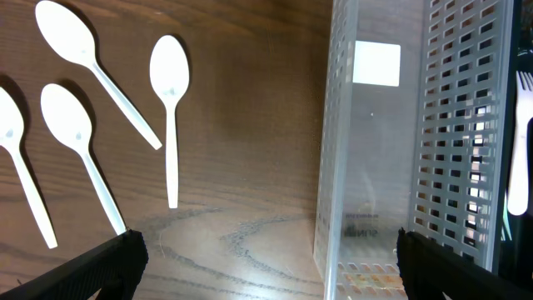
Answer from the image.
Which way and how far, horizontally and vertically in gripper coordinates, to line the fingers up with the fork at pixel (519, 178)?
It's 275 millimeters right and 85 millimeters down in the gripper's frame.
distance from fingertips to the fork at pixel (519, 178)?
I'd put it at 339 millimeters.
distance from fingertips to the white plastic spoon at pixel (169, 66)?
I'd put it at 233 millimeters.
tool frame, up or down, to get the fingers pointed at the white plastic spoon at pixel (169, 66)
You'd move up.
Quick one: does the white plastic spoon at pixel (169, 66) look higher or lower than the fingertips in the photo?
The white plastic spoon at pixel (169, 66) is higher in the photo.
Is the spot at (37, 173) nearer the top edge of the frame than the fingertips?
Yes.
